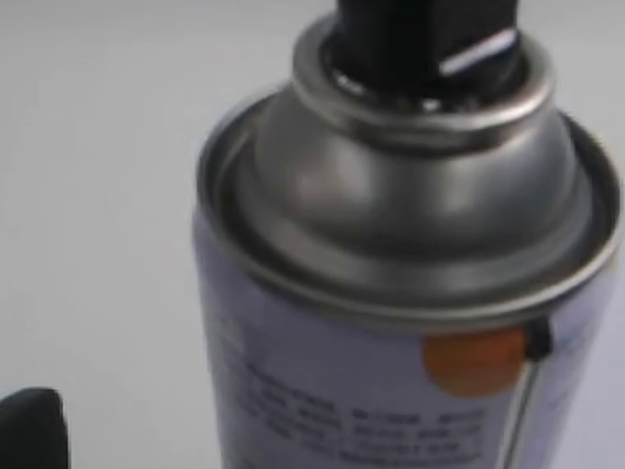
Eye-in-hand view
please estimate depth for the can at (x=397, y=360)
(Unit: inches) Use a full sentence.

The range from the camera to the can at (x=397, y=360) is 3.6 in.

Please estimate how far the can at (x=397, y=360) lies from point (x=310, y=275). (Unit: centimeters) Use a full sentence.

The straight-line distance between the can at (x=397, y=360) and point (x=310, y=275) is 1.4 cm.

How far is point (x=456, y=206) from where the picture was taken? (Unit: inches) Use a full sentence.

In camera coordinates, point (x=456, y=206) has a depth of 3.6 in.

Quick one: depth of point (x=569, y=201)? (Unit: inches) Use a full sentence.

Point (x=569, y=201) sits 3.9 in from the camera.

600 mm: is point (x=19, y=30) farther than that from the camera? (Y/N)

N.

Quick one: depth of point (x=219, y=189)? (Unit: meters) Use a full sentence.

Looking through the camera, point (x=219, y=189) is about 0.106 m away.

